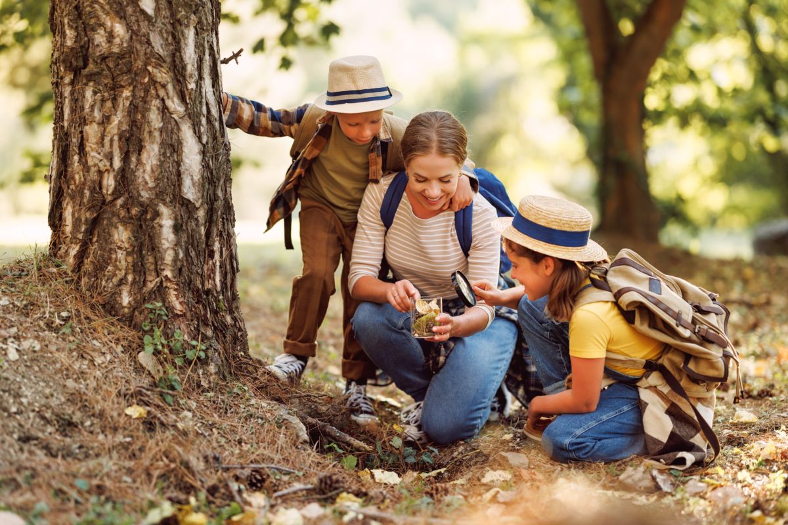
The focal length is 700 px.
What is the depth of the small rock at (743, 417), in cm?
348.4
